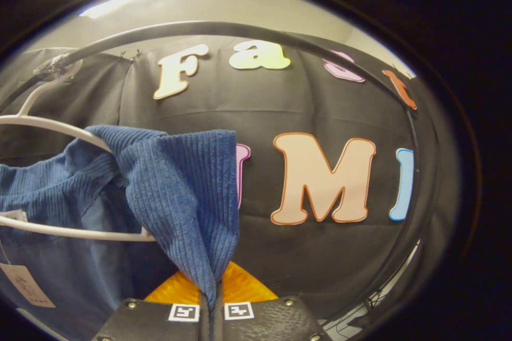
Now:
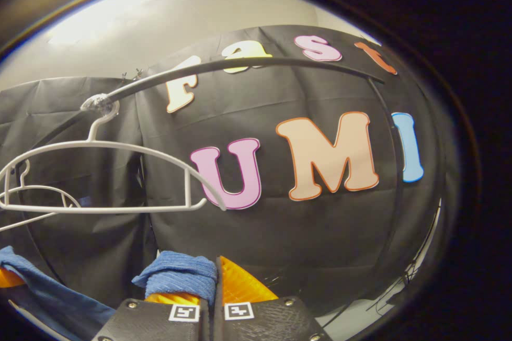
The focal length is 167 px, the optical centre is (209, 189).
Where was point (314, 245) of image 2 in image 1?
[285, 270]
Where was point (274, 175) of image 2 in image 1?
[258, 191]
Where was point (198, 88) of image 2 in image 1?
[196, 77]
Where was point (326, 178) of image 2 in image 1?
[315, 205]
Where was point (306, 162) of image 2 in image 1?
[299, 184]
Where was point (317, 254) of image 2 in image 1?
[287, 280]
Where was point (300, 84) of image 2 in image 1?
[312, 97]
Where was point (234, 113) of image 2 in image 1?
[228, 112]
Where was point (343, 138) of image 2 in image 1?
[344, 165]
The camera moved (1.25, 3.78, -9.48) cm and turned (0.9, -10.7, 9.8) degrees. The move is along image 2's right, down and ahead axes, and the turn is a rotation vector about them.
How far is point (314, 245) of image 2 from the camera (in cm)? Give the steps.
Match in image 1: (285, 270)
Lens distortion: too large to triangulate
Estimated depth ~ 51.3 cm
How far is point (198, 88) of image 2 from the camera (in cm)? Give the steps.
Match in image 1: (196, 77)
Lens distortion: too large to triangulate
Estimated depth ~ 66.8 cm
